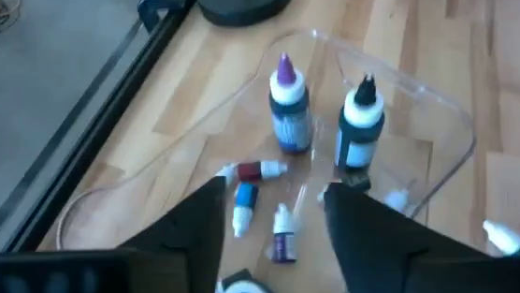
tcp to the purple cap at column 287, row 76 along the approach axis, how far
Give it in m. 0.144m.
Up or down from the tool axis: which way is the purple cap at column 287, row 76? Up.
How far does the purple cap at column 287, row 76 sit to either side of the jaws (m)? Right 0.018m.
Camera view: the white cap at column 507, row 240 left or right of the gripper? Right.
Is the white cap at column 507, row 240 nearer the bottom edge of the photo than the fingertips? Yes.
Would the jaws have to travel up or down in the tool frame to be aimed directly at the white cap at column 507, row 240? Down.
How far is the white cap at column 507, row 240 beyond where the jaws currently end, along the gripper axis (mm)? 94mm.
